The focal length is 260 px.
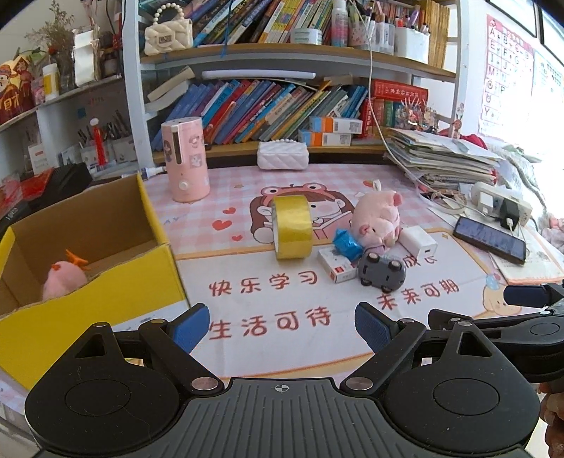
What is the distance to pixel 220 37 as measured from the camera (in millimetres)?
513

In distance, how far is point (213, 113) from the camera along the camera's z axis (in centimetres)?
64.7

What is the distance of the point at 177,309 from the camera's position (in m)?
0.227

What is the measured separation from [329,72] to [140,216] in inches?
27.18

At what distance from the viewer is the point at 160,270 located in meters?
0.197

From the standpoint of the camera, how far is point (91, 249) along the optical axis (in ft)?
1.069

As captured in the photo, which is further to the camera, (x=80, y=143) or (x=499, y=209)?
(x=80, y=143)

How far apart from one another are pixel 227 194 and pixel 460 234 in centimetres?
46.1

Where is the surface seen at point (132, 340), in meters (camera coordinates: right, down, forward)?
(-0.055, 0.035, 0.080)

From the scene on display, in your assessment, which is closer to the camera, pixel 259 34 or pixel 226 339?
pixel 226 339

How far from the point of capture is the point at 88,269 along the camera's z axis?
1.055 feet

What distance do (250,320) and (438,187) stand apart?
1.797ft

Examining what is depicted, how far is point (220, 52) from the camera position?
499mm

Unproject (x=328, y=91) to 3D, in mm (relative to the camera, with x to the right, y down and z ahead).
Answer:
(130, -436, 659)

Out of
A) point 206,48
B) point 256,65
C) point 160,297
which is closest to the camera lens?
point 160,297

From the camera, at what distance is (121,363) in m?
0.061

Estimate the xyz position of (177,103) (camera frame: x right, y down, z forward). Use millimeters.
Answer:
(-296, -390, 616)

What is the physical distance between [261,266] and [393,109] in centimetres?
72.7

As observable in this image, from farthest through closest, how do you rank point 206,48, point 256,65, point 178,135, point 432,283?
point 256,65
point 206,48
point 178,135
point 432,283

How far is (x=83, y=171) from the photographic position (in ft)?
1.973

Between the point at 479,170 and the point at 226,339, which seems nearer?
the point at 226,339

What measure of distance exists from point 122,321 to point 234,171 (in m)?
0.501

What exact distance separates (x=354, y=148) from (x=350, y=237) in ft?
1.484
